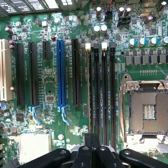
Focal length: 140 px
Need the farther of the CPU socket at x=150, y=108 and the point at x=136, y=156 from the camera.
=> the CPU socket at x=150, y=108
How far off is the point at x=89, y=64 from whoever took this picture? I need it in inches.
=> 7.4in
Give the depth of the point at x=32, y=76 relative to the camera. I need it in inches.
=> 7.6in
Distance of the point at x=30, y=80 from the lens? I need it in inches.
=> 7.7in
